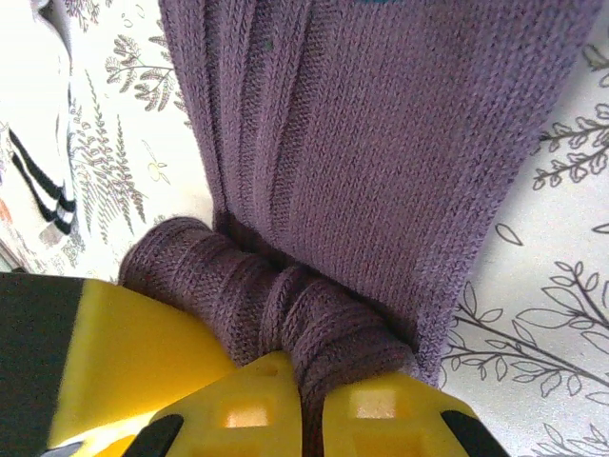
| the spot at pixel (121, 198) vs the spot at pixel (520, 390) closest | the spot at pixel (520, 390) |
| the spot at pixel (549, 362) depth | 7.4 cm |
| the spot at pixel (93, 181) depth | 20.0 cm |
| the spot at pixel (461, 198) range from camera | 7.1 cm |
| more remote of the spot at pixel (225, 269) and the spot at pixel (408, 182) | the spot at pixel (225, 269) |
